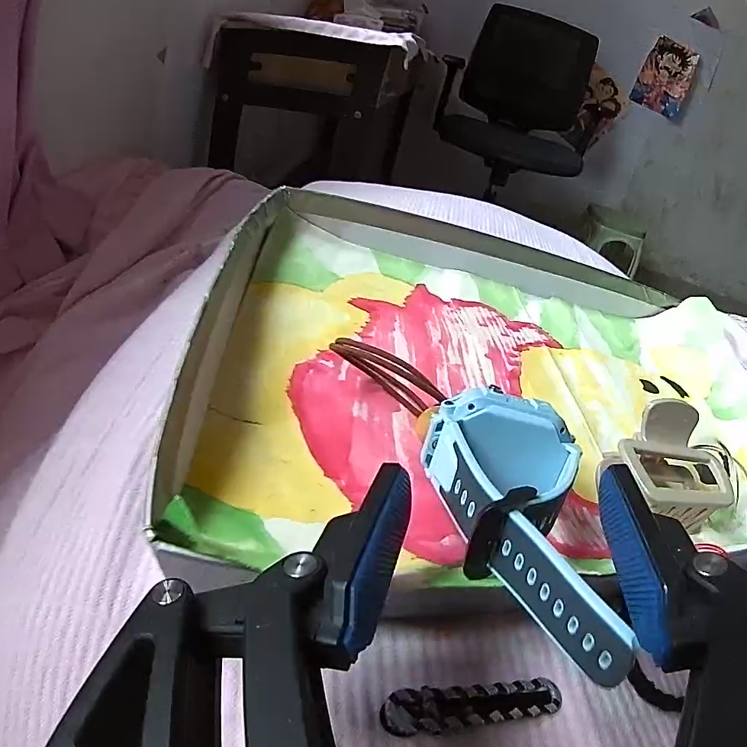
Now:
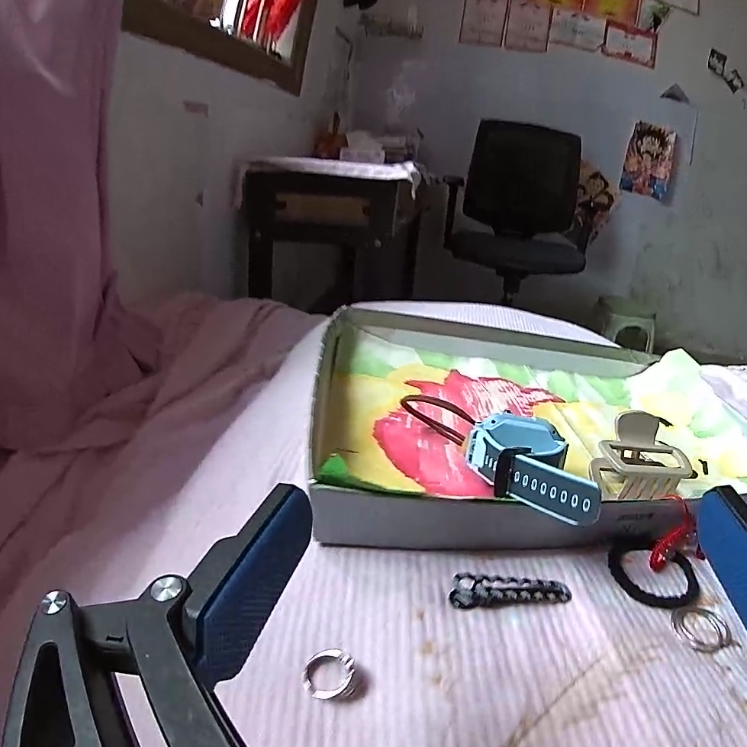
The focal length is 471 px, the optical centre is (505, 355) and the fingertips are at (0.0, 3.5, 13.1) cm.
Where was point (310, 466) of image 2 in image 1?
[157, 480]
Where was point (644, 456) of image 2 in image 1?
[675, 469]
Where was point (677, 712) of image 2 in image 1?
out of view
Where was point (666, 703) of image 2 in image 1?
out of view
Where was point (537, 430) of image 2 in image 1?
[537, 428]
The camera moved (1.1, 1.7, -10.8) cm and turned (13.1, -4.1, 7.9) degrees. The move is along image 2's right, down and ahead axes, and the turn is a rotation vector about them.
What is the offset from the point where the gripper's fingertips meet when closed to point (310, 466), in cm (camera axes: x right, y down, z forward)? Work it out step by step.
In image 1: (157, 480)
Lens distortion: too large to triangulate
Estimated depth ~ 19.1 cm
Right of the camera ~ -8.6 cm
Down from the camera ~ 4.9 cm
From the fingertips = (right, down, depth) - fingertips = (-8.6, 4.9, 19.1) - (0.0, 3.5, 13.1) = (-8.6, 1.4, 6.0) cm
Is that point where the fingertips would close? no
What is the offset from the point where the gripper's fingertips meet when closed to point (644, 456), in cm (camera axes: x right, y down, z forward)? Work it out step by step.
In image 1: (675, 469)
Lens distortion: small
Without the rotation = (675, 469) rotated by (-13.1, 4.1, -7.9) degrees = (754, 566)
Disparity in x = 754 - 644 = 110 px
Pixels from centre = 754 - 505 = 249 px
Depth = (focal length * move right - pixels from centre * move ahead) / disparity = (471 * 1.1 - 249 * (-10.8)) / 110 = (518.1 - (-2689.2)) / 110 = 3207.3 / 110 = 29.2 cm
Right of the camera ~ 9.0 cm
Down from the camera ~ 6.6 cm
From the fingertips = (right, down, depth) - fingertips = (9.0, 6.6, 29.2) - (0.0, 3.5, 13.1) = (9.0, 3.1, 16.1) cm
Is that point where the fingertips would close? no
